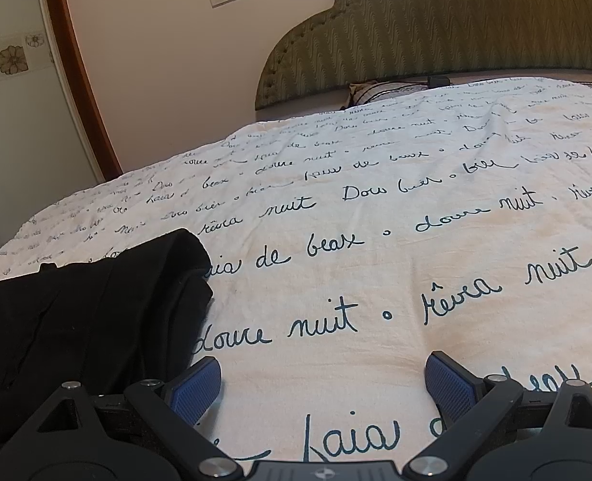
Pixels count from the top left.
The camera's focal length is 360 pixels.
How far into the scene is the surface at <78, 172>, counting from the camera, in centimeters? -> Looks like 123.3 centimeters.
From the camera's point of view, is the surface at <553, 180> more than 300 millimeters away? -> No.
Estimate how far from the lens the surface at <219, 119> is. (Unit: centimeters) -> About 130.1 centimeters from the camera.
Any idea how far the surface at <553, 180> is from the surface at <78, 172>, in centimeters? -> Looks like 149.7 centimeters.
